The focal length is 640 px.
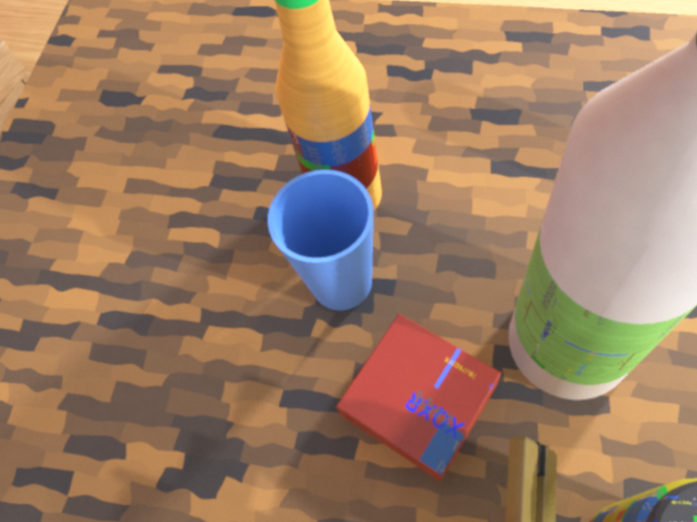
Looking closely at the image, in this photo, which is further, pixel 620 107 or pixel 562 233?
pixel 562 233

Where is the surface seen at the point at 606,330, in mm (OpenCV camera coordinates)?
(131, 35, 321)

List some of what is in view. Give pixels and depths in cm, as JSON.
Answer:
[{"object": "box", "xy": [419, 395], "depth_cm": 42.8}, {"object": "bottle", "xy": [652, 201], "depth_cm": 23.1}, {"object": "cup", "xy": [324, 230], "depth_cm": 47.8}]

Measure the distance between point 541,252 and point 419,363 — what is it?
142 mm

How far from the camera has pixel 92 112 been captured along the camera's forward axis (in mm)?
612

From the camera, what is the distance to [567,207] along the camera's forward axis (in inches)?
10.69

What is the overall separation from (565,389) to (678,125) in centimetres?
25.4

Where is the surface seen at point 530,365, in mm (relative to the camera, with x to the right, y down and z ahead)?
(123, 71, 432)

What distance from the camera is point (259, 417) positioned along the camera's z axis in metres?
0.466

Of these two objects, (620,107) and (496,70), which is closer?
(620,107)

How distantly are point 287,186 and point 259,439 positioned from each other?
0.595 feet

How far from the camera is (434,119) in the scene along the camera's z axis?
563mm

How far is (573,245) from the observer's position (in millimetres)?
282

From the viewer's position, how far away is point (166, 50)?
636mm

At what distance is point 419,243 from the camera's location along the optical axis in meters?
0.512

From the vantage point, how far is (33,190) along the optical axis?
0.580 meters

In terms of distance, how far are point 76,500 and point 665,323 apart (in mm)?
400
